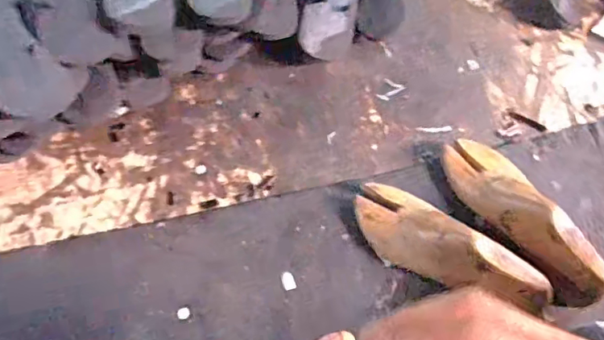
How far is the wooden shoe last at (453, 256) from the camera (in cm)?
55.9
